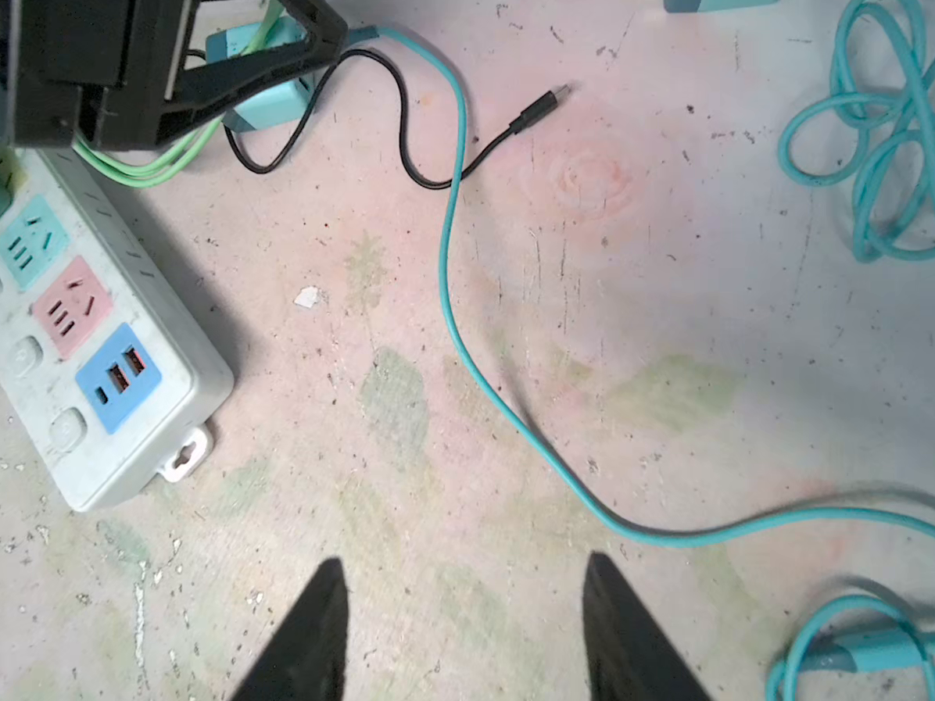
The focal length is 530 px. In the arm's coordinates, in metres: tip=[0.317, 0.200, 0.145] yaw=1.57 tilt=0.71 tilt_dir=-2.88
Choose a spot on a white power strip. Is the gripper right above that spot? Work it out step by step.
White power strip: pixel (113, 375)
Spot straight below the gripper: (523, 482)
Error right in the picture ~ -0.177 m
Error up in the picture ~ 0.043 m
Picture right, in the arm's axes = (cos(yaw), sin(yaw)) = (cos(1.57), sin(1.57)) = (0.001, 1.000)
Picture up, in the arm's axes = (-sin(yaw), cos(yaw)) = (-1.000, 0.001)
Move = error right * picture right + error up * picture up = -0.177 * (0.001, 1.000) + 0.043 * (-1.000, 0.001) = (-0.043, -0.177) m
Target = tip + move = (0.317, 0.200) + (-0.043, -0.177) = (0.274, 0.023) m
Length of the move = sqrt((-0.043)**2 + (-0.177)**2) = 0.182 m
Lined up (within 0.02 m)? 0.182 >= 0.02, so no
